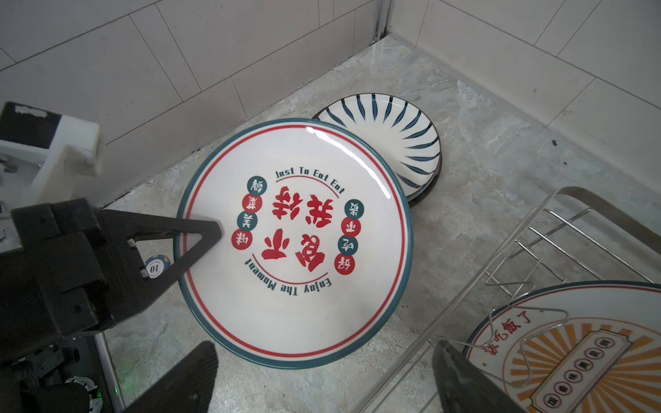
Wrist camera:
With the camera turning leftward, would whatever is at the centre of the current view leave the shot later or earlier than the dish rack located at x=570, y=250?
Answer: Later
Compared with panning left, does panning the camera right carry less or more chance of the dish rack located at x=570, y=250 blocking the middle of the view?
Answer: More
